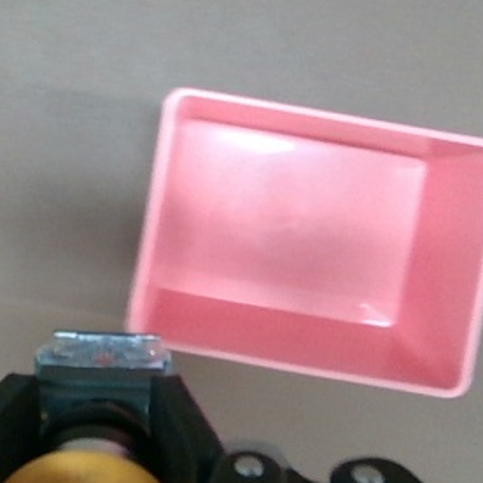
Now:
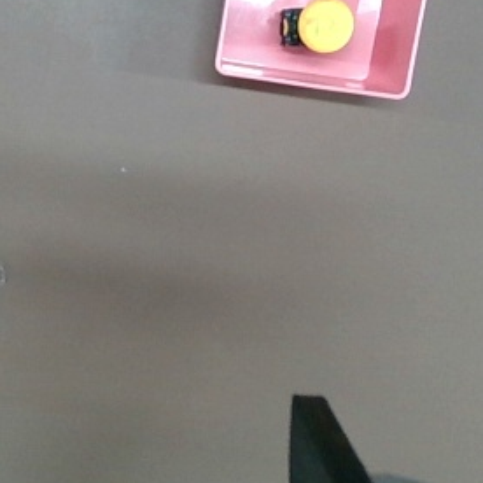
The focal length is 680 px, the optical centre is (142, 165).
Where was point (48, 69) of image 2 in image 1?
out of view
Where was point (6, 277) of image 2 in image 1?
out of view
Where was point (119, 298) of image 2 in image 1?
out of view
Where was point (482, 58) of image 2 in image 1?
out of view
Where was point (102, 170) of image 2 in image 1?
out of view
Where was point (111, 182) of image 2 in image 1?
out of view
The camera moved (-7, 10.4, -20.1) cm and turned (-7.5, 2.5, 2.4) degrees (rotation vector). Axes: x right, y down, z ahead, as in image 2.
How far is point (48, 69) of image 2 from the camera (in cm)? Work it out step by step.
Match in image 1: out of view, so can't triangulate
Depth by eye ≈ 55.6 cm
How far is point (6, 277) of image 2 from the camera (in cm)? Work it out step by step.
Match in image 1: out of view, so can't triangulate
Depth by eye ≈ 58.4 cm
